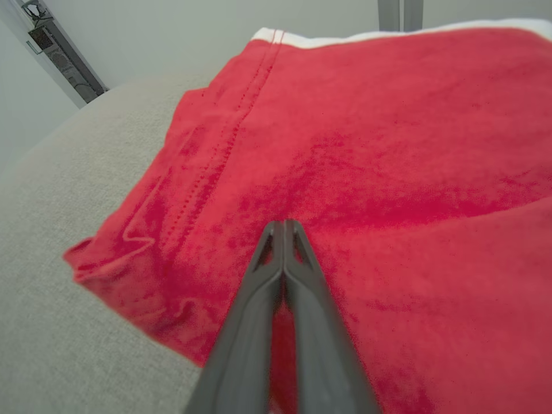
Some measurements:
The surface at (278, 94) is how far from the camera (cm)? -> 12.9cm.
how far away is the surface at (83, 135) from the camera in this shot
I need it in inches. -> 14.7in.
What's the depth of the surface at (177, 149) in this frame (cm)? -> 13.0cm.
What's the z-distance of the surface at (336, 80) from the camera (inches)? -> 4.8in.
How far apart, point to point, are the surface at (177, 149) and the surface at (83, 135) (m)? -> 0.331m.
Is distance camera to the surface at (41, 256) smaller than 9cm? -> No.
